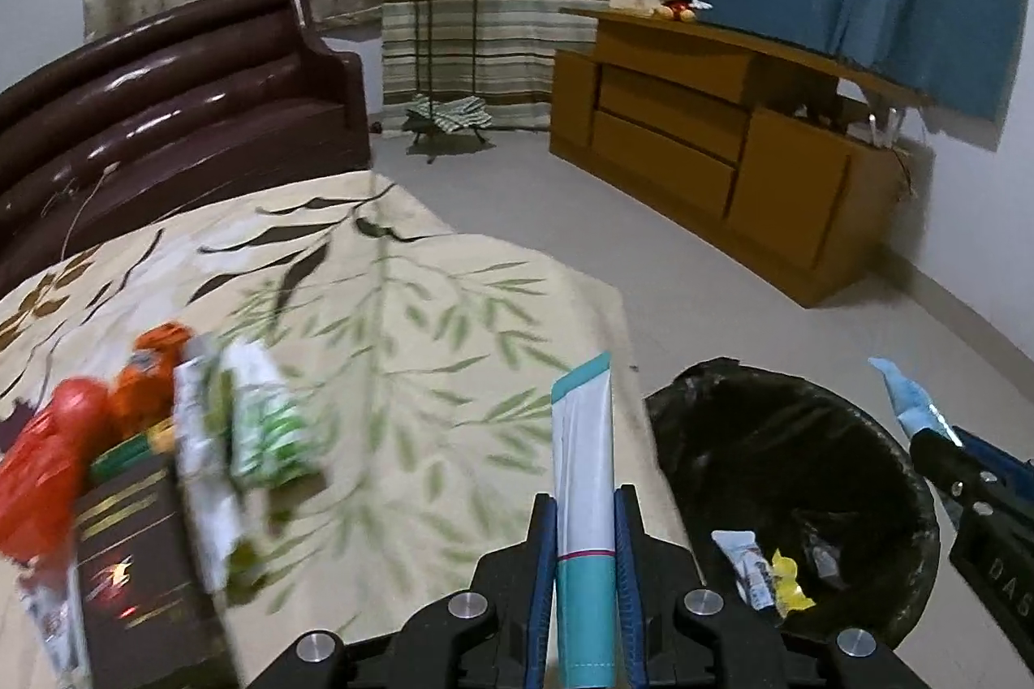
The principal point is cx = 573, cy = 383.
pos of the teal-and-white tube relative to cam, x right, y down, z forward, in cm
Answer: (0.0, 0.2, 13.7)
